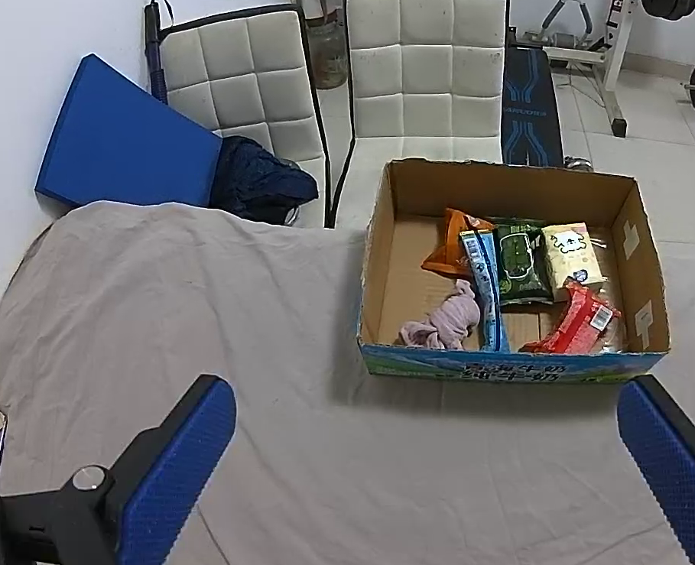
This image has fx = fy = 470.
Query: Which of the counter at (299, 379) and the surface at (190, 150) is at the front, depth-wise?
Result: The counter at (299, 379).
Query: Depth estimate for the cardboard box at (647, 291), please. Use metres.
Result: 0.463 m.
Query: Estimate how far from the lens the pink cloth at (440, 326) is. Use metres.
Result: 0.511 m.
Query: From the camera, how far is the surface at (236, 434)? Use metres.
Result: 0.523 m.
